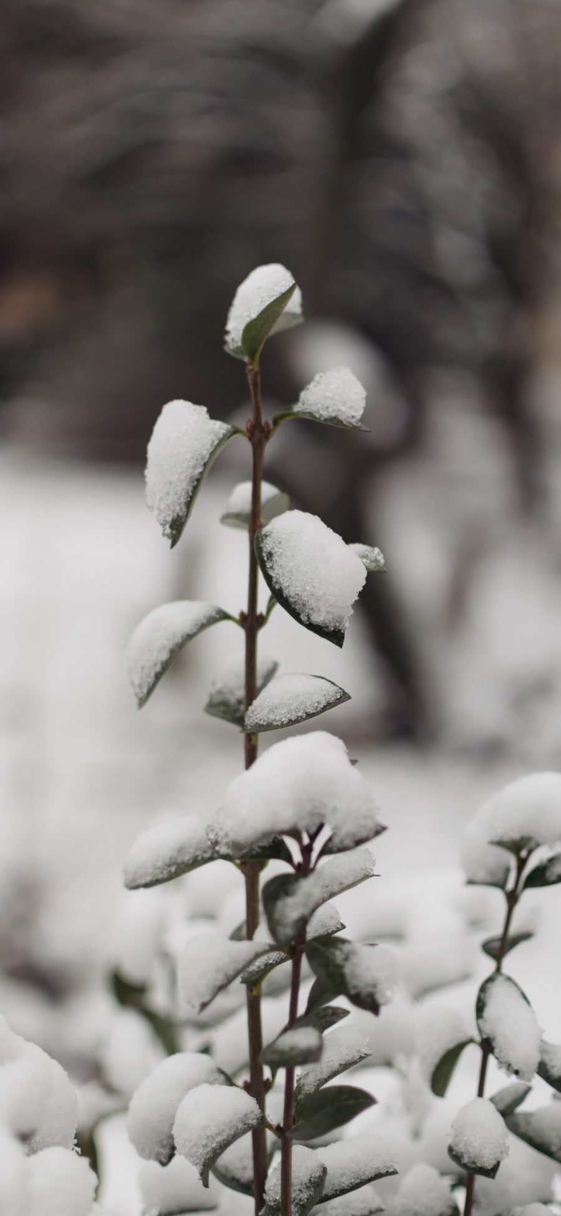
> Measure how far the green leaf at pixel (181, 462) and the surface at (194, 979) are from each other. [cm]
15.8
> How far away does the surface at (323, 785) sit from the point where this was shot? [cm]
34.9
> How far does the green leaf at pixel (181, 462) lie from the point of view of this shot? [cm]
39.7
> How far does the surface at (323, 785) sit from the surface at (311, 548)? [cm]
7.5
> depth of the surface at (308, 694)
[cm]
38.9
